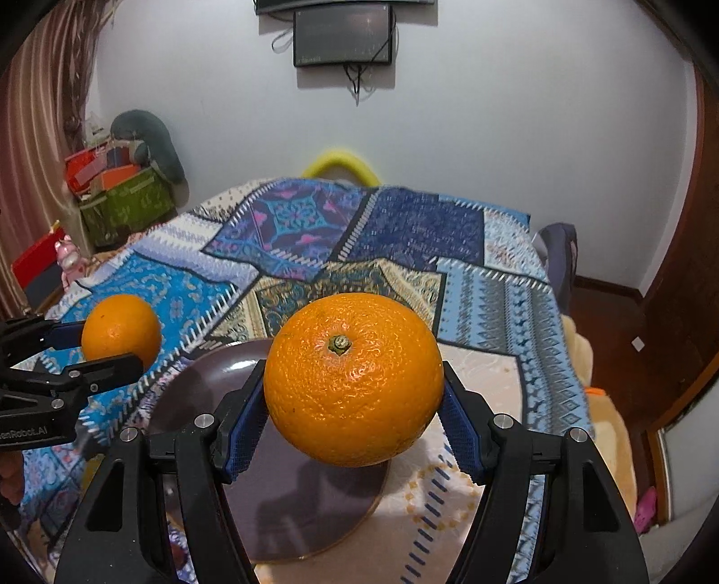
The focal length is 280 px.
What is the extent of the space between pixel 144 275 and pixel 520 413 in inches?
19.39

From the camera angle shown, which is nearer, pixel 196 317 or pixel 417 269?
pixel 196 317

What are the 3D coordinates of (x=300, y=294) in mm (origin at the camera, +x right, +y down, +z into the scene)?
(-62, -4, 335)

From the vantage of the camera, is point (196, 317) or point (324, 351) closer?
point (324, 351)

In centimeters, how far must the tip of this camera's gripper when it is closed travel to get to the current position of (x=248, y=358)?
14.6

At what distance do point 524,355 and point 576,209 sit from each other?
1.298 m

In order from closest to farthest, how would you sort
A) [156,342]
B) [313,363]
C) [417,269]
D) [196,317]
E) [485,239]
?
[313,363] → [156,342] → [196,317] → [417,269] → [485,239]

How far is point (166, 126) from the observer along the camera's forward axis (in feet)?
3.413

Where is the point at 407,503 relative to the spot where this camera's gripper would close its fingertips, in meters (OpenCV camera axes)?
(0.038, 0.108, 0.024)

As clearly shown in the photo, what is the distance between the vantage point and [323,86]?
35.77 inches

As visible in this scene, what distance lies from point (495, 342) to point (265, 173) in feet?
4.178

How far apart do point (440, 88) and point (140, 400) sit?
1261 millimetres

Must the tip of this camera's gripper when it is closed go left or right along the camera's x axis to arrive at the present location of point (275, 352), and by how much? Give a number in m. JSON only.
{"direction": "left", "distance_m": 0.028}

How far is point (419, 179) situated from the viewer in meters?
1.122

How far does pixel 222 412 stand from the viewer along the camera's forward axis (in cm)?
7.7

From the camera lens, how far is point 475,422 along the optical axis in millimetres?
72

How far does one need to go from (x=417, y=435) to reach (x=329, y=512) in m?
0.113

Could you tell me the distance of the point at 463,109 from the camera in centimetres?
87.5

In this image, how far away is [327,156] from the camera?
110.5 centimetres

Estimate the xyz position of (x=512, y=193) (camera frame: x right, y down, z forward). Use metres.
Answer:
(0.737, -0.478, 1.056)

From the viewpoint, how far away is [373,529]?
13.9 centimetres

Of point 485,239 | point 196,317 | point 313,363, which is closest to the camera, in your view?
point 313,363

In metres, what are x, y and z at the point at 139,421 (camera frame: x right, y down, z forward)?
(-0.194, 0.112, 0.179)

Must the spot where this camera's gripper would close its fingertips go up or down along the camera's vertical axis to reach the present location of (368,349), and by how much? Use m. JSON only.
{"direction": "up", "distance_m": 0.021}

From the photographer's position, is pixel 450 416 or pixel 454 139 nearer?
pixel 450 416

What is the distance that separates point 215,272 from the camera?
0.355 metres

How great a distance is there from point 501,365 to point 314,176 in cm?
115.4
